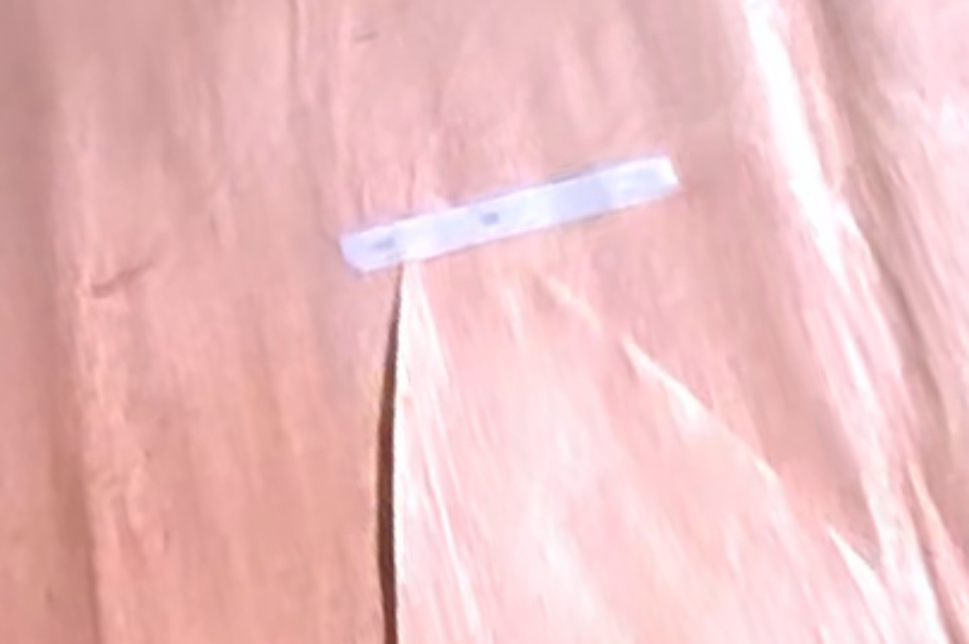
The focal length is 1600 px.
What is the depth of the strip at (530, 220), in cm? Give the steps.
Opposite edges: (342, 257), (677, 175)
Real size ~ 10.4 cm
Size in pixels = sqrt((677 - 342)**2 + (257 - 175)**2) = 345 px
Distance = focal length * real size / size in pixels = 1600 * 10.4 / 345 = 48.2 cm
